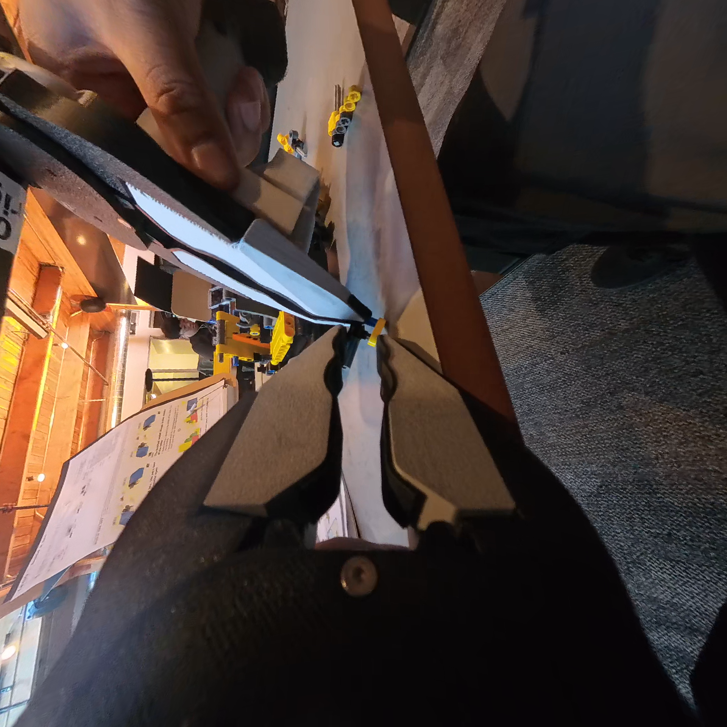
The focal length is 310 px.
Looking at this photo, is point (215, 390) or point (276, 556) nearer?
point (276, 556)

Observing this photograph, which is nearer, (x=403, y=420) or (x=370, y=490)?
(x=403, y=420)

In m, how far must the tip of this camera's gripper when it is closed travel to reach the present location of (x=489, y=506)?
0.103

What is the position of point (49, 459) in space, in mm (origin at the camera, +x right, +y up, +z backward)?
(-4925, -1509, -4777)

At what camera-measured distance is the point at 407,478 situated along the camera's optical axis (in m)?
0.070

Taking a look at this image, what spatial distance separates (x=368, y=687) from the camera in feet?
0.129

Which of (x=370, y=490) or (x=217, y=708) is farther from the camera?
(x=370, y=490)

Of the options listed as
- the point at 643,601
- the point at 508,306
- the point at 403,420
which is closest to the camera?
the point at 403,420

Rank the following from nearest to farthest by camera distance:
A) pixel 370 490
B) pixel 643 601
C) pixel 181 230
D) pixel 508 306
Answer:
pixel 181 230 → pixel 370 490 → pixel 643 601 → pixel 508 306

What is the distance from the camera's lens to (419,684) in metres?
0.040

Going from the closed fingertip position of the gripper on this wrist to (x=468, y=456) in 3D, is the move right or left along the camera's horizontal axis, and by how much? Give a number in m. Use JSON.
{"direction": "right", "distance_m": 0.026}

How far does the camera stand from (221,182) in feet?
0.382

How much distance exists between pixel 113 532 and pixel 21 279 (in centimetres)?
602.4

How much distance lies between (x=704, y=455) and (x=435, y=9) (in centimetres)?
171.5

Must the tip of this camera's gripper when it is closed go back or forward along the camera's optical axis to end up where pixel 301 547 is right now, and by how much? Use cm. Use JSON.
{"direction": "back", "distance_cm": 9.5}

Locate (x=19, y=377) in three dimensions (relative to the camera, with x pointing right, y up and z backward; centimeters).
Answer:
(-496.7, -20.0, -440.9)

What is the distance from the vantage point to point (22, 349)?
4.508 m

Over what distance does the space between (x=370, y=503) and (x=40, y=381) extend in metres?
6.451

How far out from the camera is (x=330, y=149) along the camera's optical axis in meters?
0.241

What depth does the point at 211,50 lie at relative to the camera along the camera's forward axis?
130 mm

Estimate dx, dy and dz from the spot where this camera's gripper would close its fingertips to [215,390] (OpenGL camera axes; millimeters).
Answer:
(-336, -76, -541)

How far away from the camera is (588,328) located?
69.8 centimetres

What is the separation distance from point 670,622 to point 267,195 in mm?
933

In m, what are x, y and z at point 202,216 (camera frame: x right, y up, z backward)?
(-0.055, 0.050, -0.104)

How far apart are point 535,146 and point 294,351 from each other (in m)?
0.215

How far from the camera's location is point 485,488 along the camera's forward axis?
68 millimetres

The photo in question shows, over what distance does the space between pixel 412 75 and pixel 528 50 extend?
158.5 cm
